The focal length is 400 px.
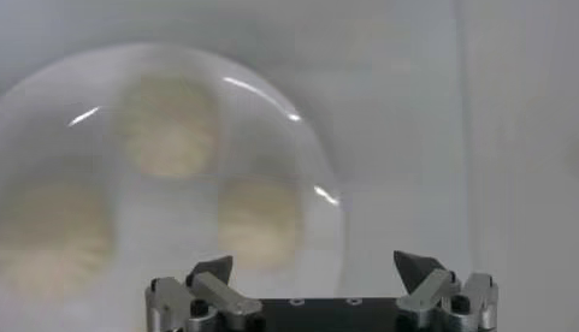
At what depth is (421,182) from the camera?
1.500 ft

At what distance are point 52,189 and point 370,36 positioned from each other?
0.344 m

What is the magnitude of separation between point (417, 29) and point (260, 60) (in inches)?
8.11

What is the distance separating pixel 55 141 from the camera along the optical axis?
30.4 cm

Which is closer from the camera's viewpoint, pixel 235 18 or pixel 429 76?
pixel 235 18

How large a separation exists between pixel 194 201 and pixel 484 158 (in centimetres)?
36.5

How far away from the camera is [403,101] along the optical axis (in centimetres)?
45.4

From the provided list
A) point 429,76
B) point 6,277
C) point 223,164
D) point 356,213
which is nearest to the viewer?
point 6,277

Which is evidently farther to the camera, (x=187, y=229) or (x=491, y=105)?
(x=491, y=105)

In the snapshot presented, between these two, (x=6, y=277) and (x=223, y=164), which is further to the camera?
(x=223, y=164)

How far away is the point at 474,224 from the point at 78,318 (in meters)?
0.434

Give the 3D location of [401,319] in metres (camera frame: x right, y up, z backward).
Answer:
(0.044, -0.060, -0.153)

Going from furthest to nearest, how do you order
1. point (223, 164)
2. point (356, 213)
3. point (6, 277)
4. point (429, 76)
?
point (429, 76)
point (356, 213)
point (223, 164)
point (6, 277)

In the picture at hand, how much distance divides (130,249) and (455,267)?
1.196 feet

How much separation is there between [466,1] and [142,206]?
45.6 centimetres

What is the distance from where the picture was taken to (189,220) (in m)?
0.348

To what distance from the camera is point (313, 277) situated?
386 mm

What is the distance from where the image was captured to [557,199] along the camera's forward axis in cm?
52.5

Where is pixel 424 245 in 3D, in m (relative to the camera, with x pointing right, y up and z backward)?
(0.156, -0.092, -0.453)

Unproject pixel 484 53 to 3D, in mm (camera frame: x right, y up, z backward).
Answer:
(254, 146, -509)

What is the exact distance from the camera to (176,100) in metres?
0.341

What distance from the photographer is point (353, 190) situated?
1.379 ft

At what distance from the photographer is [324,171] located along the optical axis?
0.393 meters
